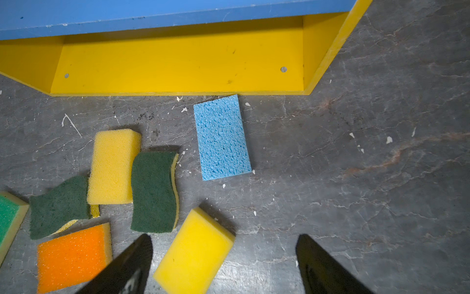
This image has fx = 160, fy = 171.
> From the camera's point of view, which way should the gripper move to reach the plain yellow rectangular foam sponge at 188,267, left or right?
left
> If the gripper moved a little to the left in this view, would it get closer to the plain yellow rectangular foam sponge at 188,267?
yes
